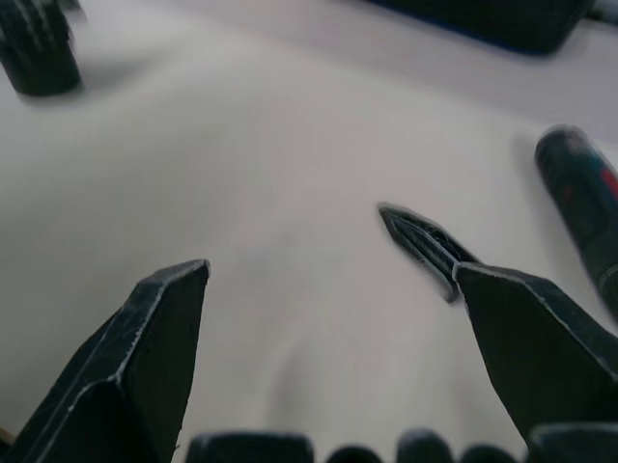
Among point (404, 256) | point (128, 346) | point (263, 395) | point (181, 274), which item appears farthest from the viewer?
point (404, 256)

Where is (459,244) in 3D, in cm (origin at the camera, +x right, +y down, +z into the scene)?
(8.5, 0.7, 22.2)

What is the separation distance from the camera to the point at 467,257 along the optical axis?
21.6 cm

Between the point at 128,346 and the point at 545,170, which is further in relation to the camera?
the point at 545,170

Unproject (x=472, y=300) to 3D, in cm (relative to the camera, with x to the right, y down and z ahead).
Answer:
(4.0, 1.7, 9.4)

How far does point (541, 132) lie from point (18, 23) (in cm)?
39.9

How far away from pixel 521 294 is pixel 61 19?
0.328m

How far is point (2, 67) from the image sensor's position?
294 mm

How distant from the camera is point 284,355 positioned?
0.166m

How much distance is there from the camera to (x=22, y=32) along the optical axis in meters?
0.249

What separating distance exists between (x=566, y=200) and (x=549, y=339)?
0.226m

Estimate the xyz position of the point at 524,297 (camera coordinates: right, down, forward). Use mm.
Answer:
(41, 13, 73)

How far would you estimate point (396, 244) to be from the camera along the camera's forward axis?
0.218 meters

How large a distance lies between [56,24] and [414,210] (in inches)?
10.85

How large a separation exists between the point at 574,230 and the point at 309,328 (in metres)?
0.184

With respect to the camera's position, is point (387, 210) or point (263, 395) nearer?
point (263, 395)

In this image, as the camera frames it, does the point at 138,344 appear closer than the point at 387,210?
Yes

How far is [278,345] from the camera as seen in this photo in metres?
0.168

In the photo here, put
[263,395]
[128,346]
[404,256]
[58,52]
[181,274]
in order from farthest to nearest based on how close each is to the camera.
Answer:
1. [58,52]
2. [404,256]
3. [263,395]
4. [181,274]
5. [128,346]

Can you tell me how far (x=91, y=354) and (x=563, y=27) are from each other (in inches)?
21.20

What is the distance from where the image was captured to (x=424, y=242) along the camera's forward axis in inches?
8.48

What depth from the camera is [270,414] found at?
149mm

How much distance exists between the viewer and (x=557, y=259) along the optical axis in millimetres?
228
